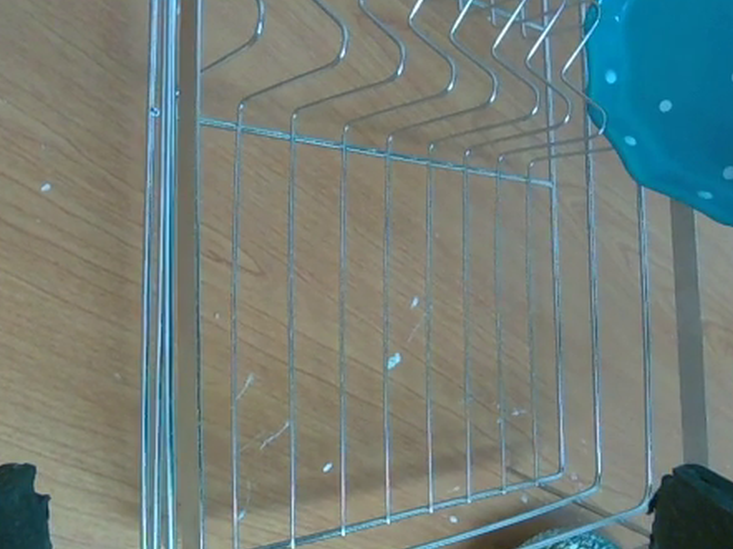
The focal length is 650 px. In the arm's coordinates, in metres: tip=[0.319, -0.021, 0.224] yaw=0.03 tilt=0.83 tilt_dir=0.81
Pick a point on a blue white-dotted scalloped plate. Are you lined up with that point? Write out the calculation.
Blue white-dotted scalloped plate: at (732, 47)
Spot straight below the gripper: (30, 403)
Offset right in the picture: about 0.280 m
Offset up in the picture: about 0.171 m
Picture right, in the arm's axes = (cos(yaw), sin(yaw)) = (cos(0.03), sin(0.03)) = (1.000, 0.030)
Picture up, in the arm's axes = (-sin(yaw), cos(yaw)) = (-0.030, 1.000)
Move = offset right * picture right + offset up * picture up = 0.280 * (1.000, 0.030) + 0.171 * (-0.030, 1.000) = (0.275, 0.179) m
New position = tip + move = (0.319, -0.021) + (0.275, 0.179) = (0.594, 0.158) m
Distance to move = sqrt(0.275^2 + 0.179^2) = 0.328 m
Lined up (within 0.02 m)? 0.328 >= 0.02, so no
